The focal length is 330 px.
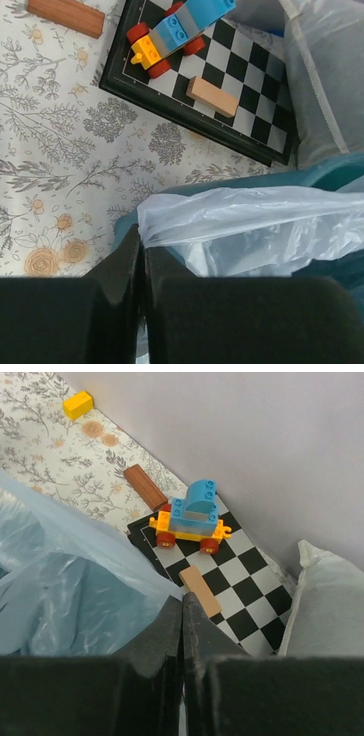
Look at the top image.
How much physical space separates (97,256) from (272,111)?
342 mm

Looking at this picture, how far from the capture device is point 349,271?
0.320 m

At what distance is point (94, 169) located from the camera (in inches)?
16.01

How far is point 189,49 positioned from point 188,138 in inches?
4.85

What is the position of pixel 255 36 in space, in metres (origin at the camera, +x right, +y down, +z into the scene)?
(0.112, -0.224, 0.515)

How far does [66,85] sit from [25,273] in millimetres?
231

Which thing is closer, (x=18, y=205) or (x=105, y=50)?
(x=18, y=205)

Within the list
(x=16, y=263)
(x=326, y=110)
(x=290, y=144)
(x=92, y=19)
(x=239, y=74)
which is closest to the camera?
(x=16, y=263)

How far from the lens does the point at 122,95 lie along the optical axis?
42.4 cm

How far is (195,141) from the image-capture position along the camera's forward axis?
0.492 m

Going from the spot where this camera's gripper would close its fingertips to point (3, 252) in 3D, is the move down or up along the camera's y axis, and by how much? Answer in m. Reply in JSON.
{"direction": "down", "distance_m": 0.059}

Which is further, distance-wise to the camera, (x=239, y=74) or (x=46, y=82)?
(x=239, y=74)

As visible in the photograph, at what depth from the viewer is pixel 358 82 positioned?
418 millimetres

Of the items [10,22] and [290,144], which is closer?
[10,22]

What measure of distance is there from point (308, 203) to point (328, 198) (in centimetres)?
1.2

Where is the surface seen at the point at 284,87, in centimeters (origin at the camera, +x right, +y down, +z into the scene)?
(16.0, -15.0, 53.9)

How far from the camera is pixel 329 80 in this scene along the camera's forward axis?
0.434 metres

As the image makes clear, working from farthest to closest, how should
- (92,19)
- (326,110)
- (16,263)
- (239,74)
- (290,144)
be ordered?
(290,144)
(239,74)
(326,110)
(92,19)
(16,263)

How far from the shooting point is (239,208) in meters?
0.145

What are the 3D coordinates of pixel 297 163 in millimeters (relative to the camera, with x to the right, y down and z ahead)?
(183, -30, 545)

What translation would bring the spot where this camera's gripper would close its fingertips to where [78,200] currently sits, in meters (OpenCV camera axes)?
(-0.111, 0.003, 0.247)

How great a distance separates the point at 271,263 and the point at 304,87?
35.9cm

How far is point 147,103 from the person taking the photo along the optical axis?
43.0 cm

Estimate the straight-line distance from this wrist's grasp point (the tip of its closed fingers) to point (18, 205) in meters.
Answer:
0.269

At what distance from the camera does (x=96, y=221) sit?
0.407 m

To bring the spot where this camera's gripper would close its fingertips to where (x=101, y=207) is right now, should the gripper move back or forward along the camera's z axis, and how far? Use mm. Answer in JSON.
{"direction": "forward", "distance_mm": 262}

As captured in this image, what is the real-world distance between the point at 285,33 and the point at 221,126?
0.506ft
